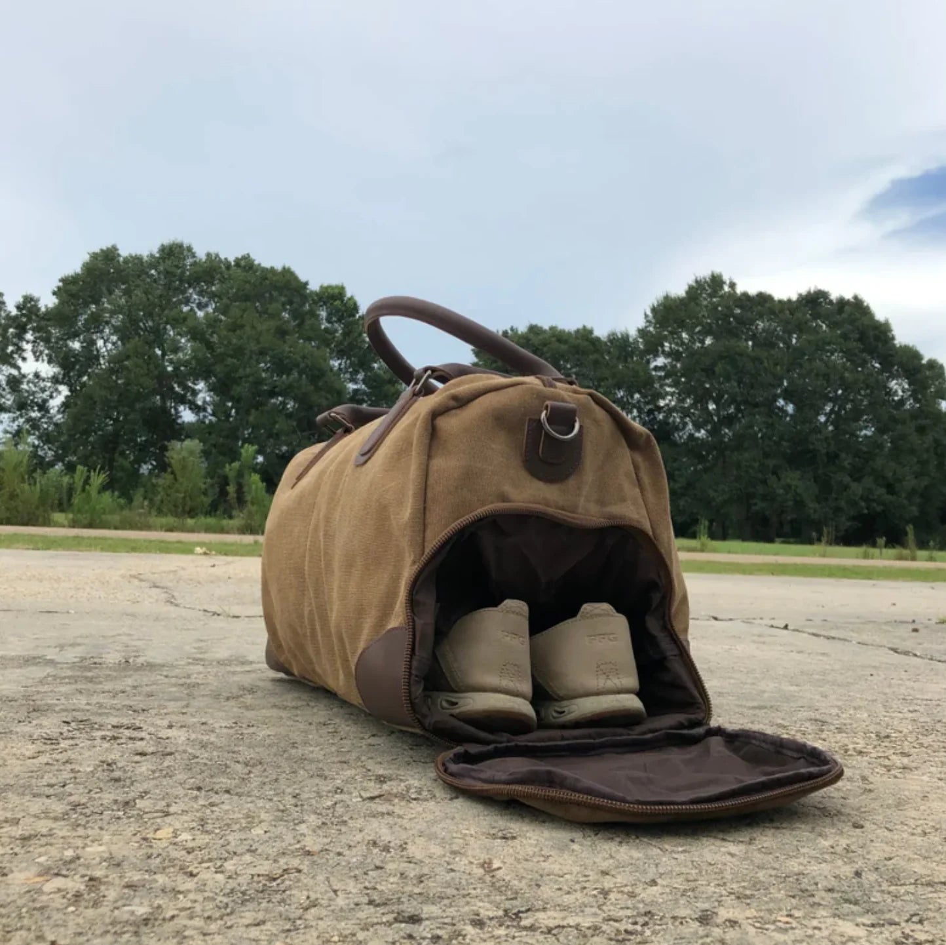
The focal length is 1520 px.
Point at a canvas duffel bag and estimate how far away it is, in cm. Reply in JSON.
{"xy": [485, 548], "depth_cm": 122.0}
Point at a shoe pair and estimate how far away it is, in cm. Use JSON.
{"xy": [555, 665], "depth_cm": 122.0}
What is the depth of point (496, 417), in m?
1.21
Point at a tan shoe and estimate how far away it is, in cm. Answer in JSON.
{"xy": [486, 671], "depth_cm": 116.5}
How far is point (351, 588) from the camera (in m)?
1.22
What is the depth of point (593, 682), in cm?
120.0
